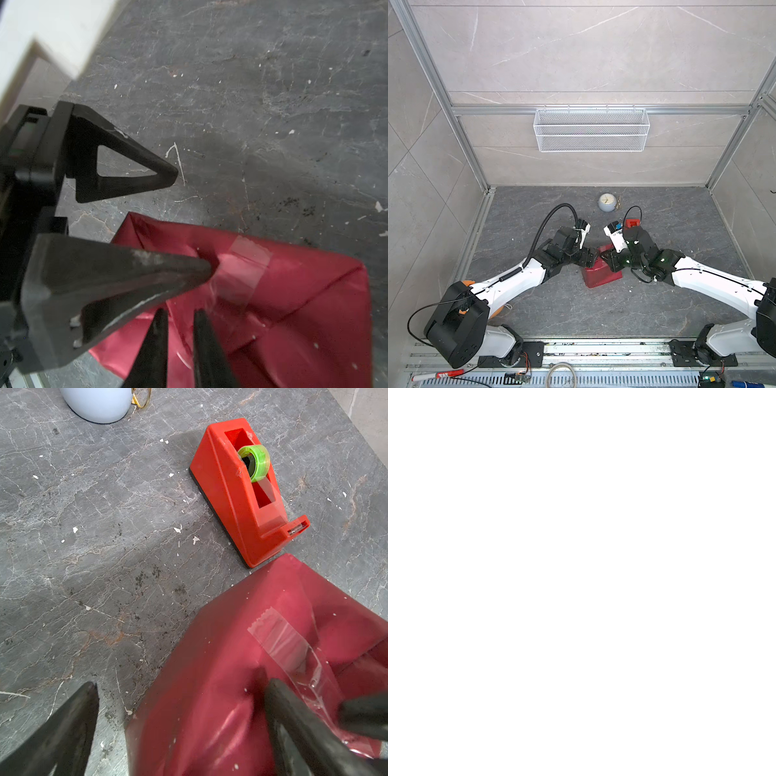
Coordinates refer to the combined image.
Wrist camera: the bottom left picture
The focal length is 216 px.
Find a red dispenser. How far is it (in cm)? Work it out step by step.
Location: (241, 499)
Endpoints: (207, 427), (281, 548)
Size in pixels = sqrt((281 - 207)^2 + (548 - 427)^2) = 142 px
Physical size: about 14.8 cm
Distance = focal length * physical size / size in pixels = 216 * 14.8 / 142 = 22.5 cm
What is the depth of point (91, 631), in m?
0.199
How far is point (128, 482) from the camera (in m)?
0.261
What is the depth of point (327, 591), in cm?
11.7
